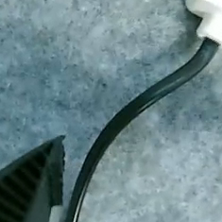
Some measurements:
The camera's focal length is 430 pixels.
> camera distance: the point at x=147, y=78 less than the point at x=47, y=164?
No.
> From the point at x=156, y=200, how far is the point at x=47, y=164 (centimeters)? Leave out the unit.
5
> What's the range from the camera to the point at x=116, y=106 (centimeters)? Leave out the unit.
17
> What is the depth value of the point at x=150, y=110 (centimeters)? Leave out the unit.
17
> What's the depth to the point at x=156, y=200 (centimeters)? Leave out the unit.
16
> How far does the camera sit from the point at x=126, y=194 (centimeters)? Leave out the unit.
16
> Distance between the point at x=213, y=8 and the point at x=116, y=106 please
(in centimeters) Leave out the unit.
5
